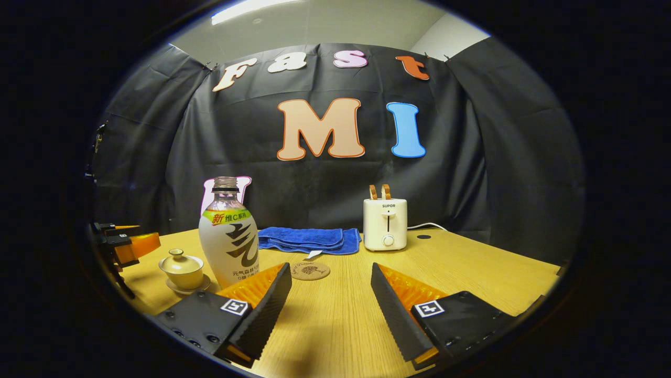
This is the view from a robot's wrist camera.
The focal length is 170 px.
[request] The white toaster — how wide is it in reality? Report lengths in millimeters.
[reply] About 126 mm.
